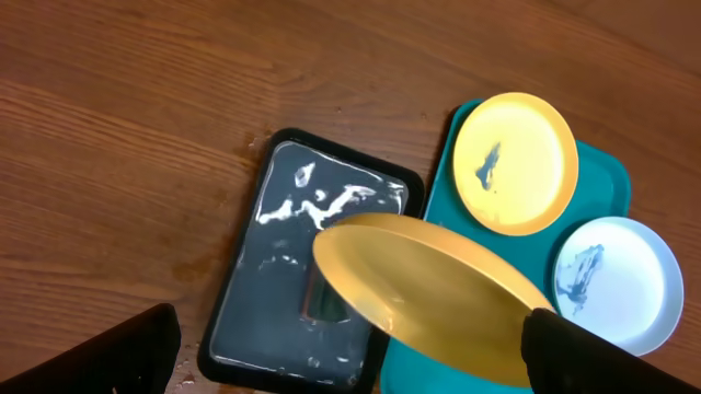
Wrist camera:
How far does the camera sit from point (540, 26), in cm? Roughly is fine. Leave out the unit. 53
between the black tray at pixel (274, 273) and point (674, 165) which is further from camera point (674, 165)
Looking at this photo, what's the depth of the held plate at pixel (439, 296), in cm? Roughly is fine. Leave out the unit. 27
